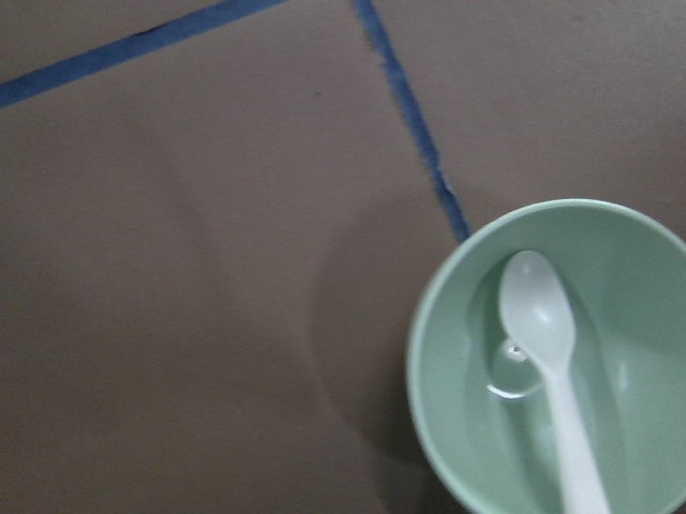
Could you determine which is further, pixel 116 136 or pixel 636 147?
pixel 636 147

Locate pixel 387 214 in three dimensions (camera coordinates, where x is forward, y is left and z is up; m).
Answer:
(0.240, -0.021, 0.022)

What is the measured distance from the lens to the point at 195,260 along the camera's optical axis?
0.749 feet

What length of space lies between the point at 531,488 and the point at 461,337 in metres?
0.08

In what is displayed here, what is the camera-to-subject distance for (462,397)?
0.23 m

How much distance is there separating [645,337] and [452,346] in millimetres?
91

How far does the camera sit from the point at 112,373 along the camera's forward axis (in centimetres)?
22.3

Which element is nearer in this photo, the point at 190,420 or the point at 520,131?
the point at 190,420

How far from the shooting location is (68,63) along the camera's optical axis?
0.735 feet

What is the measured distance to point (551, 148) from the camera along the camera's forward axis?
0.824 ft

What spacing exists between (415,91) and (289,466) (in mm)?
189

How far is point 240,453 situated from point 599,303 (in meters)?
0.18

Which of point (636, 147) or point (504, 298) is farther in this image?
point (636, 147)

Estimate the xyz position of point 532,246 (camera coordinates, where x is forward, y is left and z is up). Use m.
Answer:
(0.231, -0.087, 0.006)

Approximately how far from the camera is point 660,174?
0.831 feet

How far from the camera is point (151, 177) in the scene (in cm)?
22.7

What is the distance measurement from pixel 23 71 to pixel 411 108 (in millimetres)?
178

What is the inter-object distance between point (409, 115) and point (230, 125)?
0.282ft

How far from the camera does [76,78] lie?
0.22 m

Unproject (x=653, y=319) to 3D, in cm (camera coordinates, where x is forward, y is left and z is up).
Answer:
(23.3, -14.5, -2.8)

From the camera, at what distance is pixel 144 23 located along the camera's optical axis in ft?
0.75
